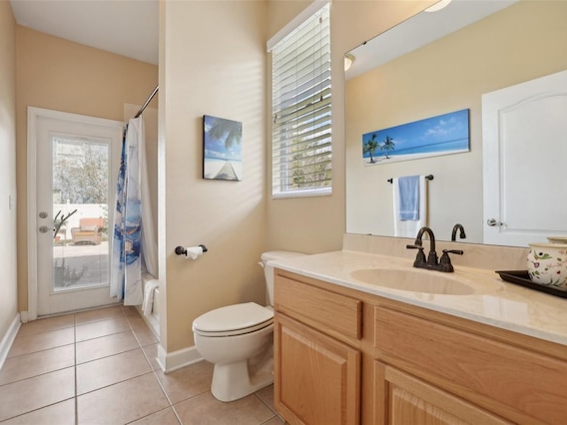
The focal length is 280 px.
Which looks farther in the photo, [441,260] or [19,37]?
[19,37]

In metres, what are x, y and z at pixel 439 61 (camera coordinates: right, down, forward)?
(0.75, -0.72, 1.30)

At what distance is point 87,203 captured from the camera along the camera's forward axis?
2995 millimetres

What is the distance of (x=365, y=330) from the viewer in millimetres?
947

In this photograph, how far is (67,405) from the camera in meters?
1.56

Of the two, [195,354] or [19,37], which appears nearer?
[195,354]

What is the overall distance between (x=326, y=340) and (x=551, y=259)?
0.78 m

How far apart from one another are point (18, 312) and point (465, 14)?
4.02 meters

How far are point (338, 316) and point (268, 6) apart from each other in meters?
2.51

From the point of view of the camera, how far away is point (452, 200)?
1.24 m

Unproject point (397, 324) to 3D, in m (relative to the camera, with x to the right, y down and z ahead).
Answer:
(0.35, 0.35, 0.84)

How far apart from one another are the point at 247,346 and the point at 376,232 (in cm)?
96

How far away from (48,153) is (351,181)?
3.02 m

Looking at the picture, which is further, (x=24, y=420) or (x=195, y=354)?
(x=195, y=354)

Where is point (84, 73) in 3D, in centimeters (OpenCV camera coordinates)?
(-208, -146, 297)

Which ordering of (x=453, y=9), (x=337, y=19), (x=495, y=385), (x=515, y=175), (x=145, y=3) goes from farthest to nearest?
(x=145, y=3) > (x=337, y=19) > (x=453, y=9) > (x=515, y=175) > (x=495, y=385)

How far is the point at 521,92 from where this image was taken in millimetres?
1018

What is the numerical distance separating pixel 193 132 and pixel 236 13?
103 cm

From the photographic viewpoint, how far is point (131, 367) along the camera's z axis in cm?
191

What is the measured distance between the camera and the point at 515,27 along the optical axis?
3.41 feet

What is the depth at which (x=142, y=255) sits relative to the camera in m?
2.77

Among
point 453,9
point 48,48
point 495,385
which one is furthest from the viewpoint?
point 48,48

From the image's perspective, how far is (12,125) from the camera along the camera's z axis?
98.0 inches
